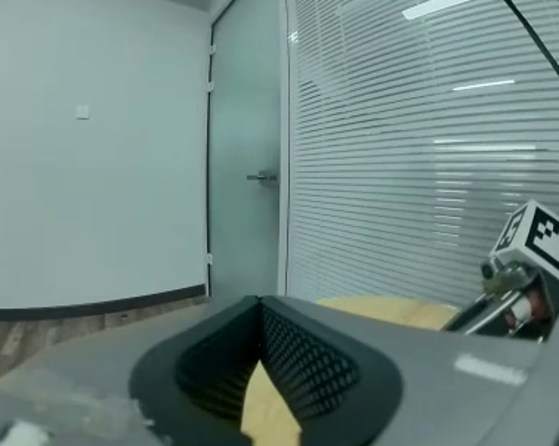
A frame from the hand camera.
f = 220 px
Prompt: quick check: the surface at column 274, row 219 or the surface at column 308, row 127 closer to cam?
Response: The surface at column 308, row 127

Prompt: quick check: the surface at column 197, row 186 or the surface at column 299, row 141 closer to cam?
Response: The surface at column 299, row 141

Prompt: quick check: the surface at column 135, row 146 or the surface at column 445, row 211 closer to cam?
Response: The surface at column 445, row 211

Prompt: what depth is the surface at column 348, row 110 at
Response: 693 millimetres

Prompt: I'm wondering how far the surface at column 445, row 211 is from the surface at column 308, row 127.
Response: 558 millimetres

